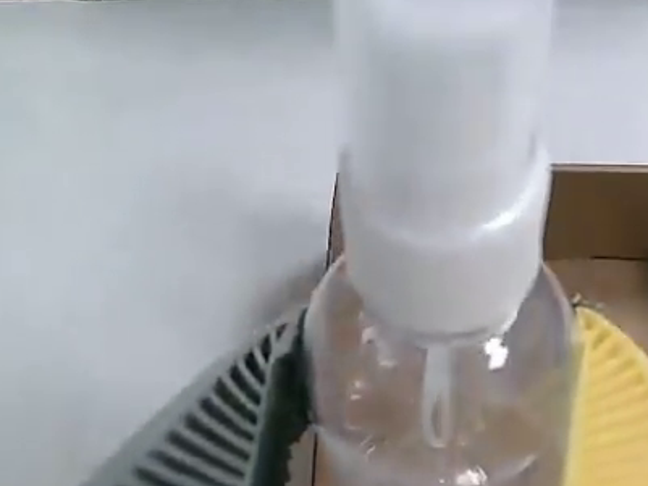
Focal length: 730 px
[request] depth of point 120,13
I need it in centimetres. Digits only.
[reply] 42.1
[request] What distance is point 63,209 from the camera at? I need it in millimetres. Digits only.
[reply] 331
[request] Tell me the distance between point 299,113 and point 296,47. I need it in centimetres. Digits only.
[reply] 5.3
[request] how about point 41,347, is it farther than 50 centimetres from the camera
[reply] No
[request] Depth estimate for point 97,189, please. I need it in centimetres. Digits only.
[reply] 33.8
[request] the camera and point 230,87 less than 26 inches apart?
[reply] Yes
